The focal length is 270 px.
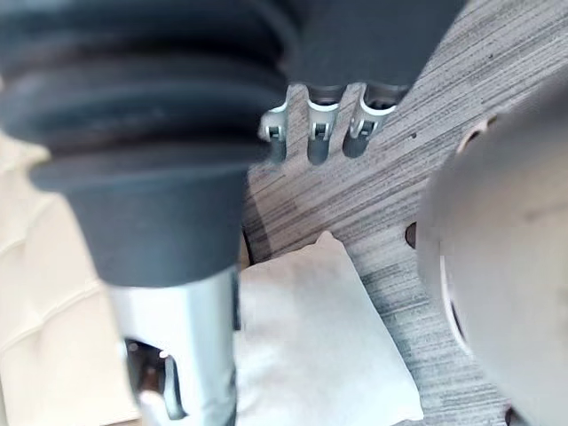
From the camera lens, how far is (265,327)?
0.372 metres

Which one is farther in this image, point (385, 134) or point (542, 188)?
point (385, 134)

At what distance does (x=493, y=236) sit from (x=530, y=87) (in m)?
0.596

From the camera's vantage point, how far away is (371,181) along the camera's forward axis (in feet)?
1.959

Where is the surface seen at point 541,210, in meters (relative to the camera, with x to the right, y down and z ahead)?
(0.079, -0.004, 0.078)

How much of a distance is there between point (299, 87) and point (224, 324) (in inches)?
29.61

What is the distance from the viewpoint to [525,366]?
0.084m

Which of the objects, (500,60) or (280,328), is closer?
(280,328)

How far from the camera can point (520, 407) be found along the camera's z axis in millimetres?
91

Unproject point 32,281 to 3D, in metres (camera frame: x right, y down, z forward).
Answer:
(-0.504, 0.121, 0.542)

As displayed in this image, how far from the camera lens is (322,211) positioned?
647mm

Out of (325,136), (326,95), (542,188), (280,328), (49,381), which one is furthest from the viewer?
(49,381)

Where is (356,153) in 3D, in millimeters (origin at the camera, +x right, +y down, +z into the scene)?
(61, -54, 205)

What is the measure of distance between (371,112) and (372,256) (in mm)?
511

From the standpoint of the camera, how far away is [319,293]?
0.456 meters

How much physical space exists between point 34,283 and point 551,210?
750 mm

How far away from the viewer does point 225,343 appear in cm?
6.3

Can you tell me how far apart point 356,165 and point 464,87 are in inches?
9.81

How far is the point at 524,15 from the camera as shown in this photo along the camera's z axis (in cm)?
48.2

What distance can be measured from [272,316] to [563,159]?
355 mm

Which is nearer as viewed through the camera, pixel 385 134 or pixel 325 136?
pixel 325 136

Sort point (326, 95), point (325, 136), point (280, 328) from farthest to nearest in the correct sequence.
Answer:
point (280, 328) → point (325, 136) → point (326, 95)

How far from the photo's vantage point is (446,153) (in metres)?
0.531
